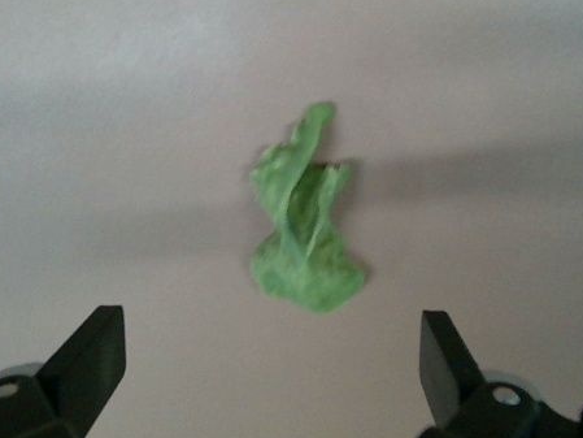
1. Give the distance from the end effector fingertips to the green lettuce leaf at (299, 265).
About 12.8 centimeters from the green lettuce leaf.
